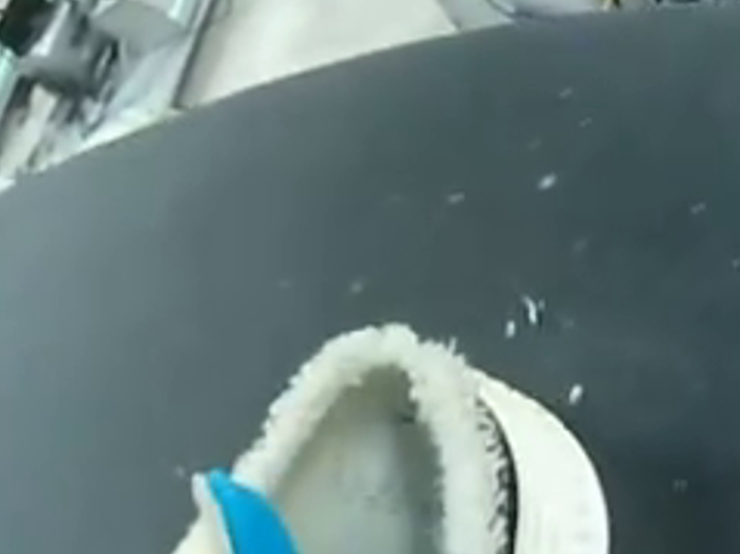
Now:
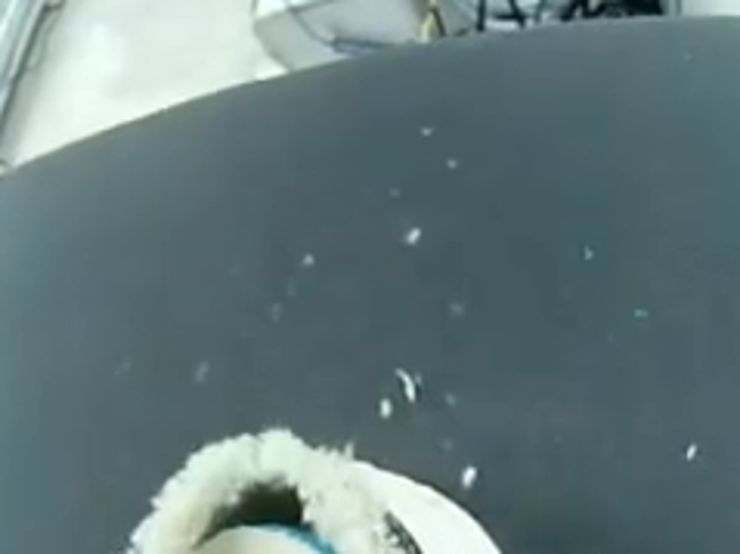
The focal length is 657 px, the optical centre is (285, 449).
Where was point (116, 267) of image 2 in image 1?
[285, 195]
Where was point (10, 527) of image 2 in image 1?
[166, 419]
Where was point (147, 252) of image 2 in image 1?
[313, 183]
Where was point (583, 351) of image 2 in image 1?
[688, 293]
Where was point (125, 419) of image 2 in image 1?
[281, 327]
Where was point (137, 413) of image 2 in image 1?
[293, 322]
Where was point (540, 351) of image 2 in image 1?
[650, 290]
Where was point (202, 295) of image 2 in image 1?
[360, 222]
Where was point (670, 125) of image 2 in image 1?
out of view
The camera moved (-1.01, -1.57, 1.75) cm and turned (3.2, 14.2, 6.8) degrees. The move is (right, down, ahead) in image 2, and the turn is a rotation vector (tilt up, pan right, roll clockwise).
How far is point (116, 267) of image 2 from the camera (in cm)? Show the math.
In image 1: (285, 195)
Lens distortion: too large to triangulate
Estimated depth ≈ 19.9 cm
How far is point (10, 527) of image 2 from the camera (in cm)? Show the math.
In image 1: (166, 419)
Lens distortion: too large to triangulate
Estimated depth ≈ 20.7 cm
